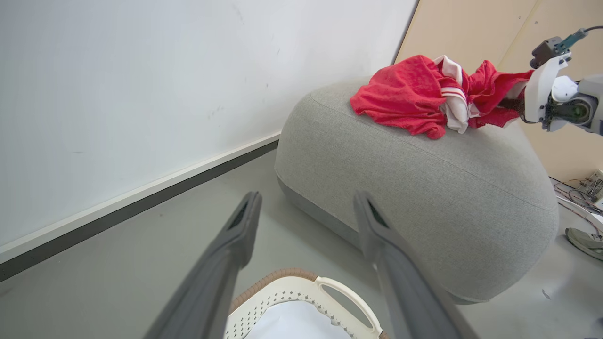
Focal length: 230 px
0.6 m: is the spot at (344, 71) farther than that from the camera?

yes

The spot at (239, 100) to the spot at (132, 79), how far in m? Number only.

0.276

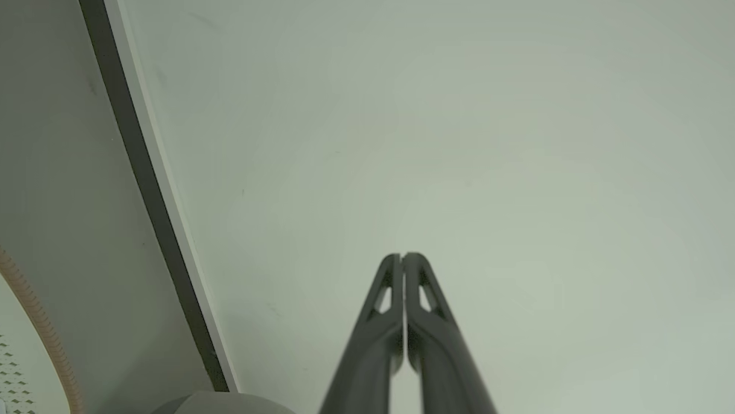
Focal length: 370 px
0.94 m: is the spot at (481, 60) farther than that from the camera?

no

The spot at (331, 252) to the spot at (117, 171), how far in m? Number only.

0.402

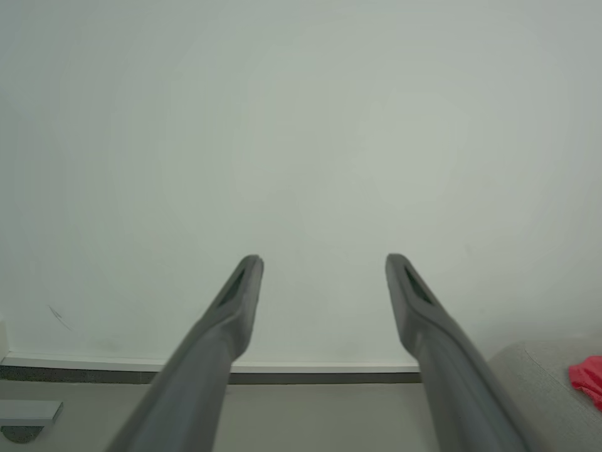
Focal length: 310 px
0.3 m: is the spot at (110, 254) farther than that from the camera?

yes

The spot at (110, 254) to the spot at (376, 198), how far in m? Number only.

0.541

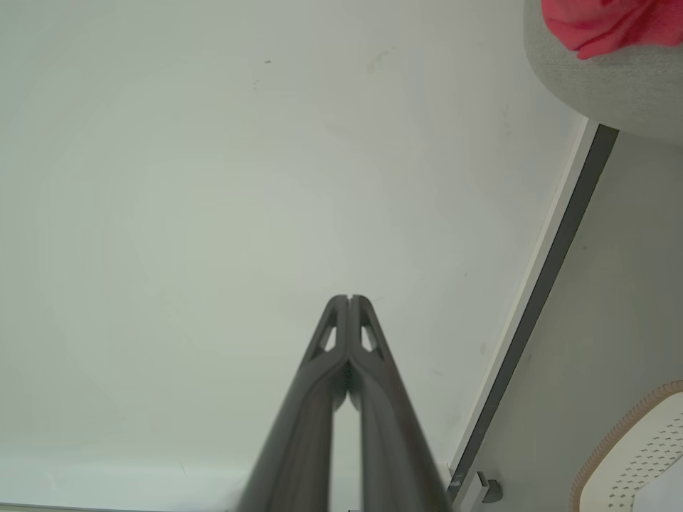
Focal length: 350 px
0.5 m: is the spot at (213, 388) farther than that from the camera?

yes

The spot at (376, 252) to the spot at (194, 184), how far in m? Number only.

0.336

